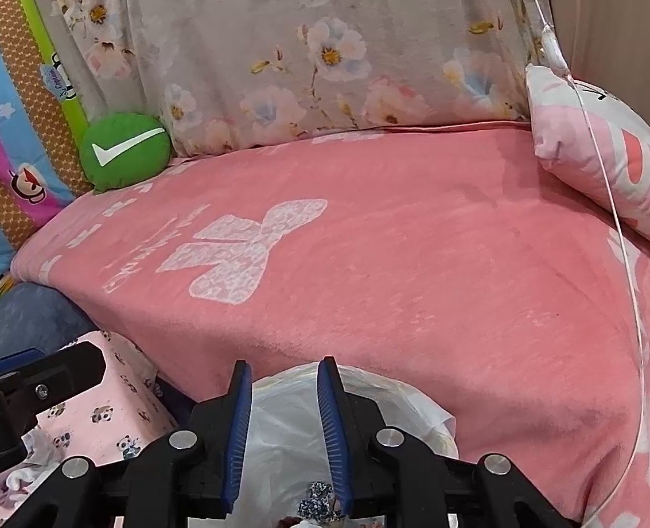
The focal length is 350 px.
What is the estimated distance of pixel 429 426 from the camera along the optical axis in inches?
10.51

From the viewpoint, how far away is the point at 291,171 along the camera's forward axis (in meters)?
0.73

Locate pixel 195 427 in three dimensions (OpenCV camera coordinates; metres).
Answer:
(-0.033, 0.042, 0.081)

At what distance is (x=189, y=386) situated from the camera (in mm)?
523

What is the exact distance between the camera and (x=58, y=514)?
0.134ft

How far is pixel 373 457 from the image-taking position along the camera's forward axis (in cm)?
7.4

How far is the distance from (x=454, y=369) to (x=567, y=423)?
0.404 feet

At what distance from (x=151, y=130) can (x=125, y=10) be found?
46.1 cm

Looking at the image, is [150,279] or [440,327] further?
[150,279]

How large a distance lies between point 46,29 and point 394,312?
1.40 metres

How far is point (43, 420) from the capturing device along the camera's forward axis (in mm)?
343

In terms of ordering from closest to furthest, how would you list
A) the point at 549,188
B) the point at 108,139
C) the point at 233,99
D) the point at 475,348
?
the point at 475,348 → the point at 549,188 → the point at 233,99 → the point at 108,139

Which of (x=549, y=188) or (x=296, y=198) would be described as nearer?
(x=549, y=188)

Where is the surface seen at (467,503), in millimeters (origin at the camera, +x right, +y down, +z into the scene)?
(34, 53, 63)

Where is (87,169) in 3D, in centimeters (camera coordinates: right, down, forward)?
(-83.1, -35.5, 103.2)

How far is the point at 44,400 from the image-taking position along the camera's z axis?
0.295 ft

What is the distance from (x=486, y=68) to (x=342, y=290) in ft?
2.05

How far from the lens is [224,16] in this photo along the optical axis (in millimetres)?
743

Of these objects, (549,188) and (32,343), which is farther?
(32,343)

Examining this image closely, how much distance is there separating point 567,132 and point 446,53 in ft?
1.31

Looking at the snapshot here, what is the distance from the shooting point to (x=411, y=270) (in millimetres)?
403

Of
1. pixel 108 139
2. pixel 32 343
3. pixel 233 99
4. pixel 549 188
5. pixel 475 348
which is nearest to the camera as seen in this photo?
pixel 475 348

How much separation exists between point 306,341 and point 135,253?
426mm
